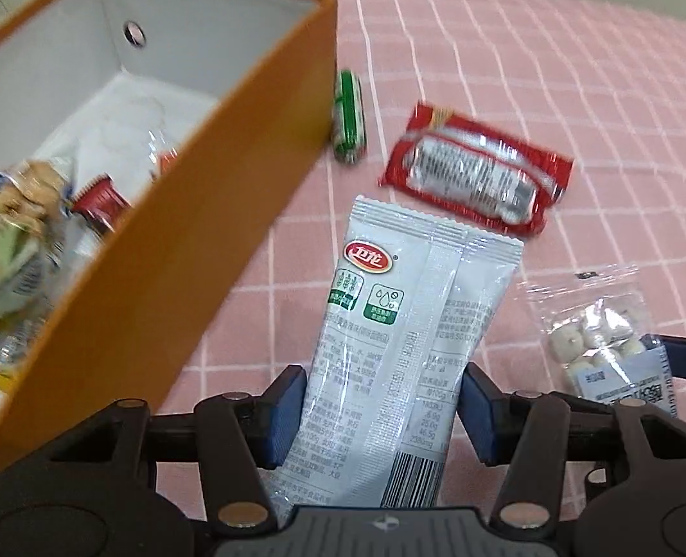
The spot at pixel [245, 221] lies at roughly 25.3 centimeters from the camera.
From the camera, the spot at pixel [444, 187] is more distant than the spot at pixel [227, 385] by 4.9 centimeters.
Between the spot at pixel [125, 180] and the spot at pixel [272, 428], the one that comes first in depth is the spot at pixel [272, 428].
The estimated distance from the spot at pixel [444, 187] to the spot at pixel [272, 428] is 22.6 centimeters.
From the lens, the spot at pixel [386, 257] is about 15.8 centimeters away.
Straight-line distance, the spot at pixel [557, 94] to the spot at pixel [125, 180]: 35.5 centimeters.
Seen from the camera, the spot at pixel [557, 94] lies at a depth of 36.5 centimeters.
